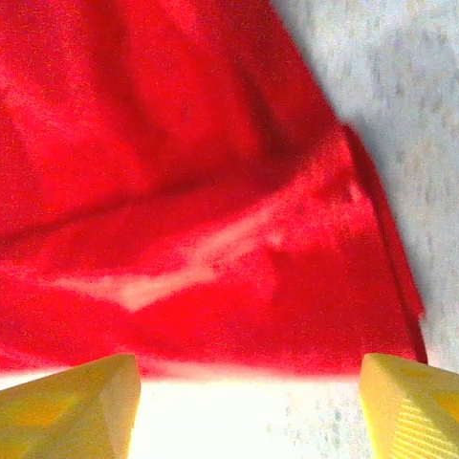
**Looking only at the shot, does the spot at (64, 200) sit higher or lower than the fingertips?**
The spot at (64, 200) is higher in the shot.

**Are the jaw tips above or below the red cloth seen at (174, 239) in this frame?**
The jaw tips appear below the red cloth seen at (174, 239) in the frame.

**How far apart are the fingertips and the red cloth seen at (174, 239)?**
My estimate: 11.4 cm.

